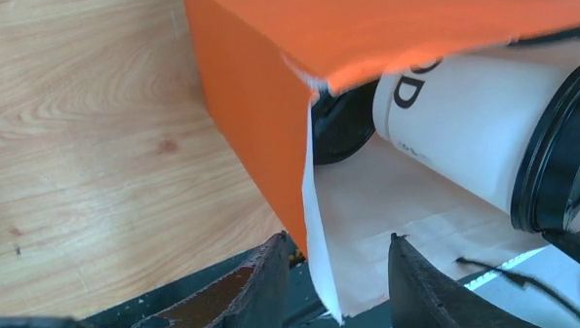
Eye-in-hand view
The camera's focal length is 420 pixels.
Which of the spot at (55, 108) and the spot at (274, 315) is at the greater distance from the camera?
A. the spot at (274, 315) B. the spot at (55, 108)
B
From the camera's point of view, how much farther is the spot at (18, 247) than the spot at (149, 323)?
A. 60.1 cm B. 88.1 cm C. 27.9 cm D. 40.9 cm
C
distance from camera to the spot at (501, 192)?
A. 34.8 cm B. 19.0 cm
B
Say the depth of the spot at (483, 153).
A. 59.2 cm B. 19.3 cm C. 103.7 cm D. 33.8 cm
B
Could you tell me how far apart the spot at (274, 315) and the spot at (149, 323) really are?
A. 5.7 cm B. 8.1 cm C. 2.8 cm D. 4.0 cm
D
